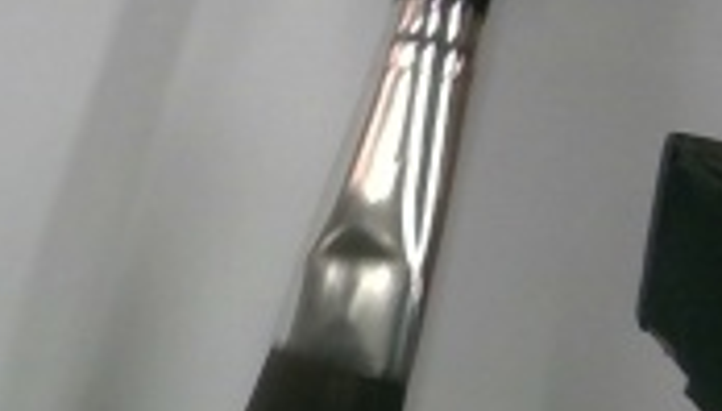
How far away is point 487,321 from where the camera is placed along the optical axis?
0.596 feet

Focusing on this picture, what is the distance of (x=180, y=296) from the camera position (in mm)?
169

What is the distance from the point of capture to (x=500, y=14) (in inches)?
7.88

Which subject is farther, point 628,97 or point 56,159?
point 628,97

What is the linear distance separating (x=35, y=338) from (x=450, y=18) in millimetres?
98

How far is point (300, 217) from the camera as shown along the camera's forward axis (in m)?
0.18

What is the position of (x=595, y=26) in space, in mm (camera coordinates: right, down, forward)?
(50, -39, 205)

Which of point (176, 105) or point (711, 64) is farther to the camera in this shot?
point (711, 64)

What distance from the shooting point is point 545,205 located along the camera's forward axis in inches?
7.52

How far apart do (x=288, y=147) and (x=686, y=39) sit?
93 millimetres

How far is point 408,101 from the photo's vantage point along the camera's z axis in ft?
0.35

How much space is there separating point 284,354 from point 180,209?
7.7 cm

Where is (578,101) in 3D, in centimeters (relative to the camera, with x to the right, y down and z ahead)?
(4.5, -2.2, 19.9)

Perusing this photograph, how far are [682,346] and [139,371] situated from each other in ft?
0.32

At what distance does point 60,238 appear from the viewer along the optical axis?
16.6cm

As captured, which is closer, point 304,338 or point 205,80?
point 304,338

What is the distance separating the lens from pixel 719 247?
0.306ft

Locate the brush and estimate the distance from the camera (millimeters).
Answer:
(387, 234), 103 millimeters
